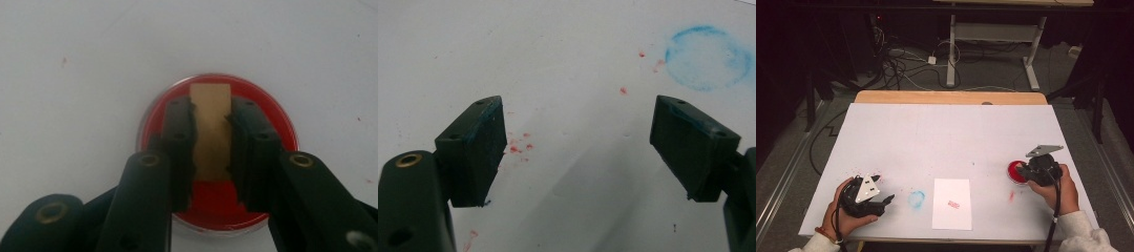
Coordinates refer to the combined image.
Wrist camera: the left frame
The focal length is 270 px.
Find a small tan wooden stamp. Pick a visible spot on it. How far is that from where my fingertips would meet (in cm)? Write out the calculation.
Where the fingertips would meet: pixel (208, 126), depth ≈ 11.2 cm
Small tan wooden stamp: pixel (210, 130), depth ≈ 9.7 cm
Ahead = object depth − fingertip depth = 9.7 − 11.2 = -1.5 cm
Right of the fingertips ≈ 0.0 cm
Down from the fingertips ≈ 0.0 cm
Straight-line distance = √(ahead² + right² + down²) = √((-1.5)² + 0.0² + 0.0²) = 1.5 cm
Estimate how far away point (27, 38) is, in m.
0.16
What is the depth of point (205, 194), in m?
0.12
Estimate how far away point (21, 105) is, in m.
0.14
